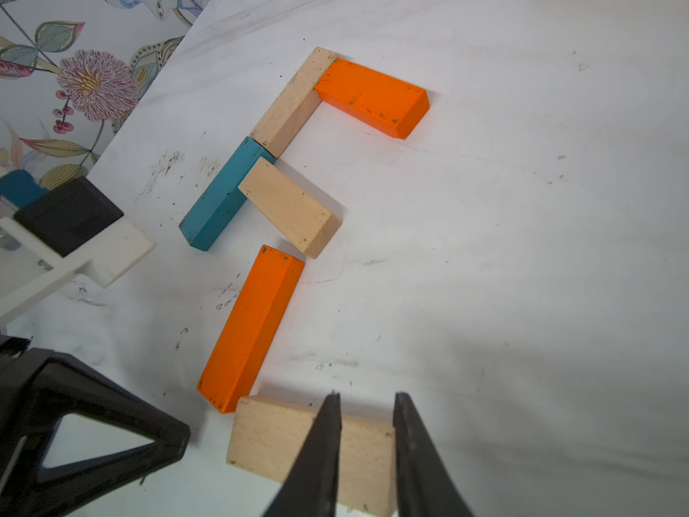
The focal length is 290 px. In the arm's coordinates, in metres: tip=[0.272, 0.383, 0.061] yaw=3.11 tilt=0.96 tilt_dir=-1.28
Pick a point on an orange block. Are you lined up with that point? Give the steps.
Orange block: at (234, 363)
Where the gripper would land if lowered straight down: (406, 406)
Error right in the image ≈ -0.097 m
Error up in the image ≈ 0.018 m
Image right, in the arm's axes = (cos(yaw), sin(yaw)) = (cos(3.11), sin(3.11)) = (-1.000, 0.032)
Image up, in the arm's axes = (-sin(yaw), cos(yaw)) = (-0.032, -1.000)
Move = error right × image right + error up × image up = -0.097 × (-1.000, 0.032) + 0.018 × (-0.032, -1.000) = (0.096, -0.021) m
Target = tip + move = (0.272, 0.383) + (0.096, -0.021) = (0.368, 0.362) m
Length of the move = √(0.096² + (-0.021)²) = 0.098 m
Lined up (within 0.02 m)? 0.098 ≥ 0.02, so no
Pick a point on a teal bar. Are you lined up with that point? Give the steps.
Teal bar: at (220, 201)
Where the gripper would land if lowered straight down: (406, 406)
Error right in the image ≈ -0.133 m
Error up in the image ≈ 0.126 m
Image right, in the arm's axes = (cos(yaw), sin(yaw)) = (cos(3.11), sin(3.11)) = (-1.000, 0.032)
Image up, in the arm's axes = (-sin(yaw), cos(yaw)) = (-0.032, -1.000)
Move = error right × image right + error up × image up = -0.133 × (-1.000, 0.032) + 0.126 × (-0.032, -1.000) = (0.129, -0.130) m
Target = tip + move = (0.272, 0.383) + (0.129, -0.130) = (0.401, 0.253) m
Length of the move = √(0.129² + (-0.130)²) = 0.183 m
Lined up (within 0.02 m)? 0.183 ≥ 0.02, so no
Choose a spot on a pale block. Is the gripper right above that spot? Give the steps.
Pale block: at (297, 101)
Where the gripper would land if lowered straight down: (406, 406)
Error right in the image ≈ -0.070 m
Error up in the image ≈ 0.193 m
Image right, in the arm's axes = (cos(yaw), sin(yaw)) = (cos(3.11), sin(3.11)) = (-1.000, 0.032)
Image up, in the arm's axes = (-sin(yaw), cos(yaw)) = (-0.032, -1.000)
Move = error right × image right + error up × image up = -0.070 × (-1.000, 0.032) + 0.193 × (-0.032, -1.000) = (0.064, -0.195) m
Target = tip + move = (0.272, 0.383) + (0.064, -0.195) = (0.336, 0.188) m
Length of the move = √(0.064² + (-0.195)²) = 0.205 m
Lined up (within 0.02 m)? 0.205 ≥ 0.02, so no
